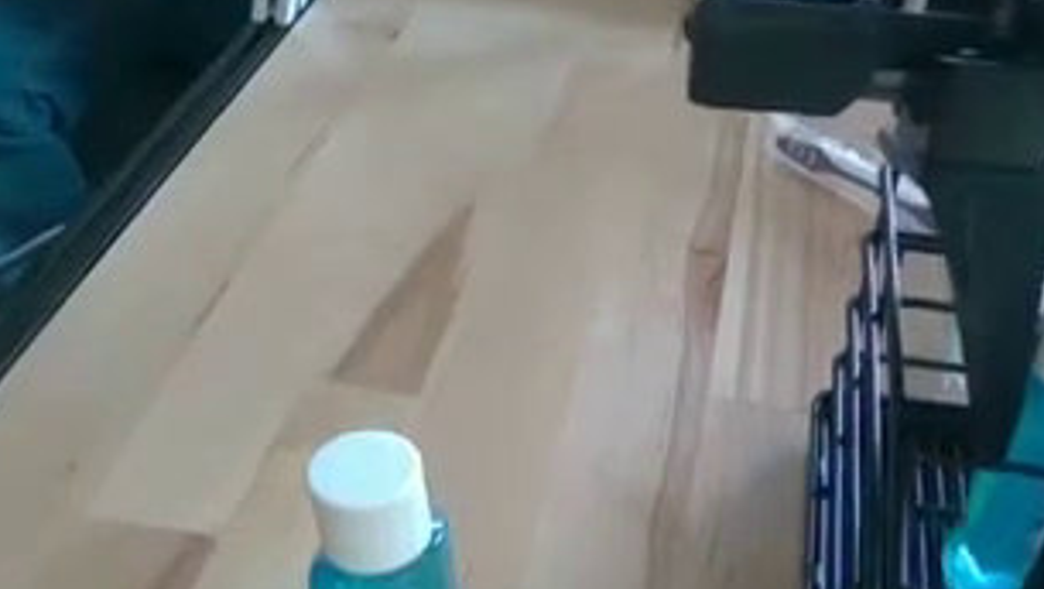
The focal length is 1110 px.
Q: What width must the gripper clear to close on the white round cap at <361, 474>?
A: 0.9 in
